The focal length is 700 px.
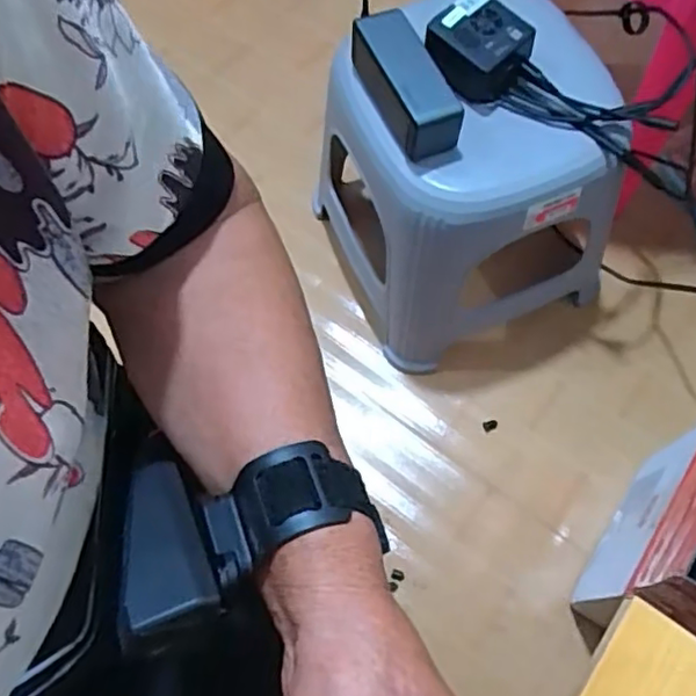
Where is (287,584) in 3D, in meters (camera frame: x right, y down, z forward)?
(-0.019, 0.083, 0.251)

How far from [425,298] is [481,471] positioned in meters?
0.225

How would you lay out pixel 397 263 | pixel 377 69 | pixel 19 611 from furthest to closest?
pixel 397 263
pixel 377 69
pixel 19 611

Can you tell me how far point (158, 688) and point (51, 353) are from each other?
0.702 feet

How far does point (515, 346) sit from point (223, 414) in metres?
0.646

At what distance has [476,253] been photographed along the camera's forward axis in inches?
27.20

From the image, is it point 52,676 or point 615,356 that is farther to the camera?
point 615,356

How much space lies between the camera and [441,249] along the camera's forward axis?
0.693 metres

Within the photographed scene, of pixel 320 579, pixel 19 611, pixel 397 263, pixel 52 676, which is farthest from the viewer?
pixel 397 263

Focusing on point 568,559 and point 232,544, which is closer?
point 232,544

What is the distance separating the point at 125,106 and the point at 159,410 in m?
0.127

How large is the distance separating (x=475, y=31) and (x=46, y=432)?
543 mm

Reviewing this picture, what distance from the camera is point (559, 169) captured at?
62.4 centimetres

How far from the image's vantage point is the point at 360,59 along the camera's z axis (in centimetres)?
63.9

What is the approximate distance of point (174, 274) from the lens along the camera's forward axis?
306mm

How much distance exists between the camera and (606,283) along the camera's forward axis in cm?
89.2

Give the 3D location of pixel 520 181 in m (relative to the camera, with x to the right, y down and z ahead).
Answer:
(0.163, -0.154, 0.631)

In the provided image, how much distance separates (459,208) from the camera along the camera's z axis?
634 millimetres

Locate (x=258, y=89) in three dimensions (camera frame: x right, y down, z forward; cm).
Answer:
(-12.5, -38.8, 108.8)

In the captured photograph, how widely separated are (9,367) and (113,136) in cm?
7.7

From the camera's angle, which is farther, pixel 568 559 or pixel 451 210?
pixel 568 559

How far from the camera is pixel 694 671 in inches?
11.35

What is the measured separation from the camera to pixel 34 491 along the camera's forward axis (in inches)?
9.60
